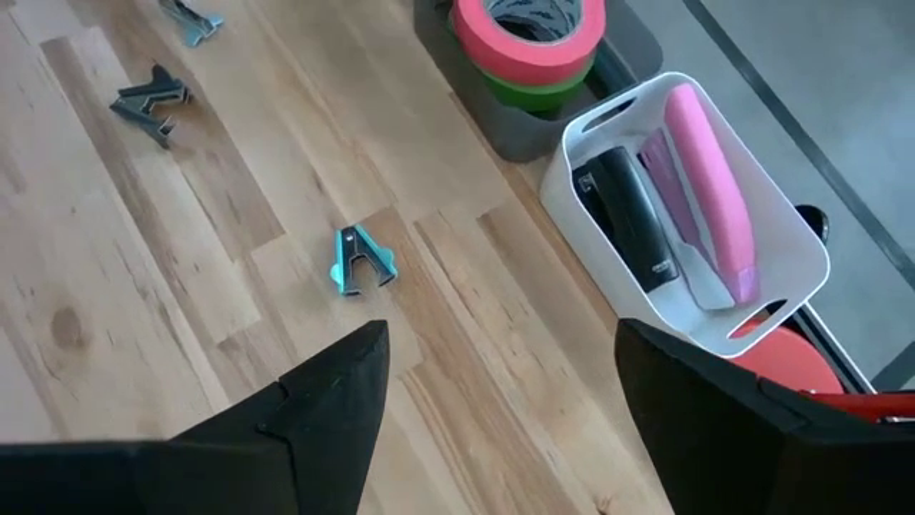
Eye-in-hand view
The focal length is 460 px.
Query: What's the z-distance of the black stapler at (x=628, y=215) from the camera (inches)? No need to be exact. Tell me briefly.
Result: The black stapler at (x=628, y=215) is at a depth of 14 inches.
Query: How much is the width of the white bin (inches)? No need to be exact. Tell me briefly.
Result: Side to side, the width of the white bin is about 8 inches.
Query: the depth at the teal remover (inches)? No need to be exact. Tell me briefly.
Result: The distance between the lens and the teal remover is 14 inches.
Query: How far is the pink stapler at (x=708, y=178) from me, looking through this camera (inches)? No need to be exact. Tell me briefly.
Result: The estimated depth of the pink stapler at (x=708, y=178) from the camera is 14 inches.
